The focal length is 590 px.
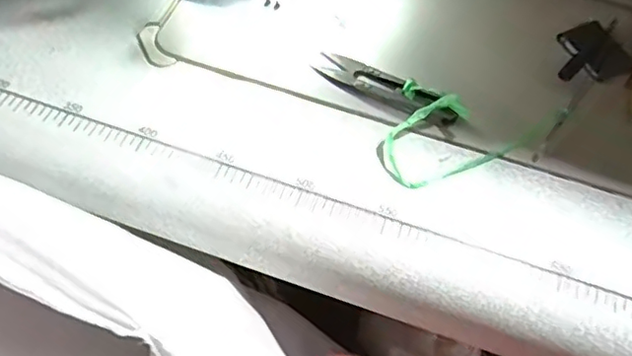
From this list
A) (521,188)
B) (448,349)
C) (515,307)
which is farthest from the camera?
(448,349)

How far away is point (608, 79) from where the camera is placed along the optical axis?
402 millimetres

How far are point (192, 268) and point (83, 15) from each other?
7.64 inches

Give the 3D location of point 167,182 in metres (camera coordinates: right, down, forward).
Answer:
(-0.085, 0.003, 0.340)

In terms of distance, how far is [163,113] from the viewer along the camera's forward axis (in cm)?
36.2

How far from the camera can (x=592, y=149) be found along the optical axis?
0.37m

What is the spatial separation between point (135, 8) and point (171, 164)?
132 mm

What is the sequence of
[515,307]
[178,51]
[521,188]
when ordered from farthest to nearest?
[178,51] → [521,188] → [515,307]

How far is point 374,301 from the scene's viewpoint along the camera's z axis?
1.093 feet

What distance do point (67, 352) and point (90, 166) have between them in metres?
0.21

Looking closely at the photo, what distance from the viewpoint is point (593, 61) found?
0.40 meters

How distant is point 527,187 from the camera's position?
0.35 m

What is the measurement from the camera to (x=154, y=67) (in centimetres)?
38.2

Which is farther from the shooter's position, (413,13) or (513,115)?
(413,13)

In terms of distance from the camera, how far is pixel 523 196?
1.150ft

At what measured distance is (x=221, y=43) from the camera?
0.40 m

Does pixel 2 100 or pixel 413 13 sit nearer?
pixel 2 100

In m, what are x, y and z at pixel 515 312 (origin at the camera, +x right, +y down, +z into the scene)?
(0.106, 0.071, 0.316)

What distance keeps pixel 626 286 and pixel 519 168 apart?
8.8 cm

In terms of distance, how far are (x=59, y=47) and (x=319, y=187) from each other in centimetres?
19.5

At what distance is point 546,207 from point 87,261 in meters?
0.25

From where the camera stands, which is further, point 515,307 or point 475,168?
point 475,168

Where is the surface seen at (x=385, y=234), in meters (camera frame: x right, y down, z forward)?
(0.038, 0.031, 0.330)
